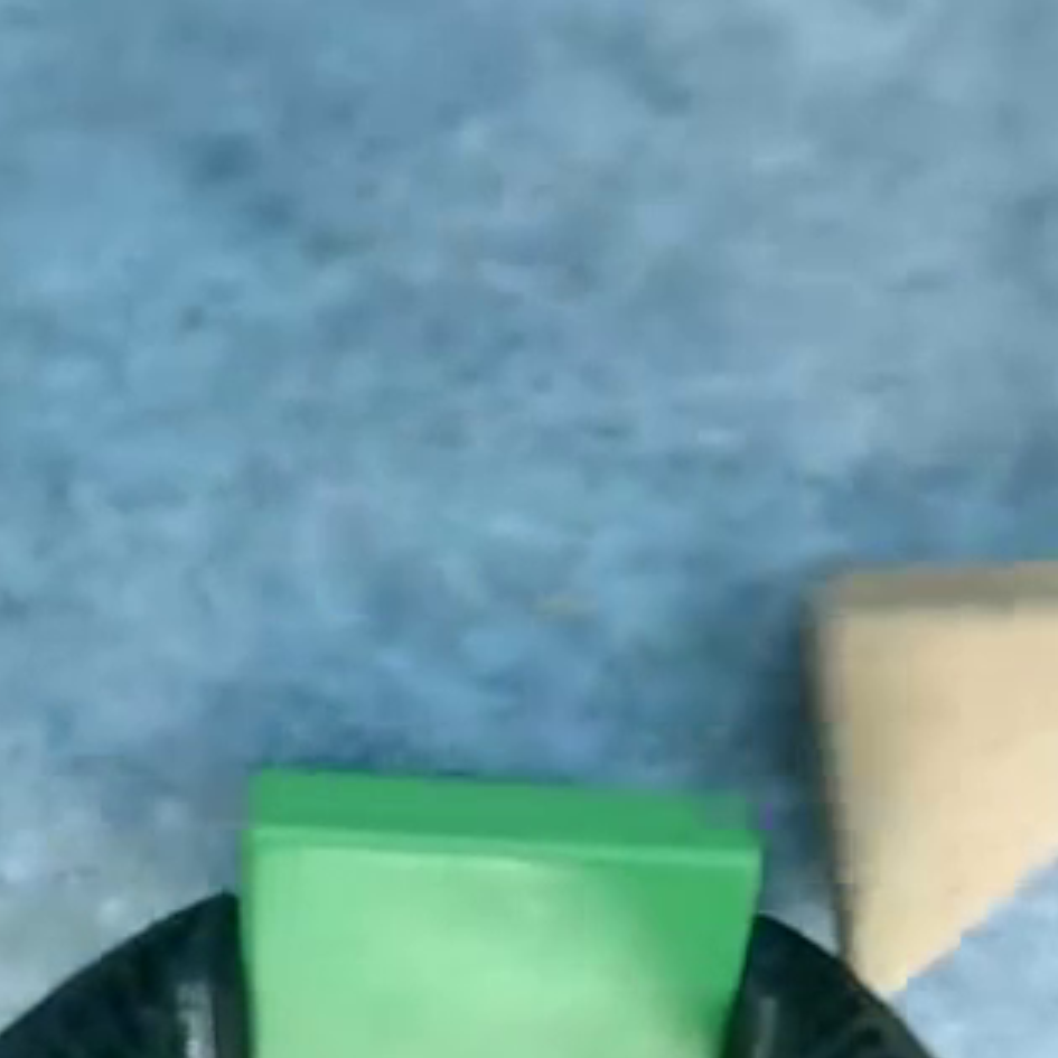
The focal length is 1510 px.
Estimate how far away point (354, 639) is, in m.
0.115
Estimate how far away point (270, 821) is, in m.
0.105
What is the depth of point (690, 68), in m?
0.096
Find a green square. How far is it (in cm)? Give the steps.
Pixel: (498, 992)
Edge pixels: (247, 983), (729, 1012)
Size in pixels = √((729 − 247)² + (1012 − 983)²) = 483 px
Physical size ≈ 3.5 cm
Distance from the camera = focal length × physical size ÷ size in pixels = 1510 × 3.5 ÷ 483 = 10.9 cm
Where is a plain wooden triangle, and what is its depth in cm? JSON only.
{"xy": [1022, 723], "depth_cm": 10.9}
